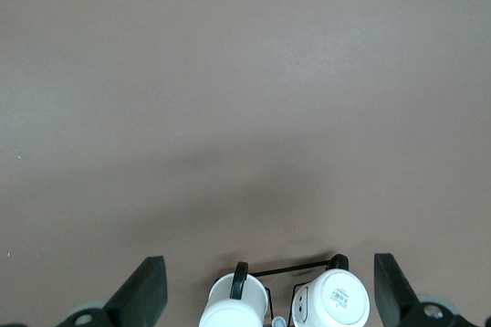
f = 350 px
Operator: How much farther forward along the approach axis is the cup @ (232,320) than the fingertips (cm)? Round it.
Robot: 29 centimeters
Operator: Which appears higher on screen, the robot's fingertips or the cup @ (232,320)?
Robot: the robot's fingertips
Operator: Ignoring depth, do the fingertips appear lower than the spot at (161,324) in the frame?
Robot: no
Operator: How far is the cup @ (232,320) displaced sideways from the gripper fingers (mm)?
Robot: 70 millimeters to the left
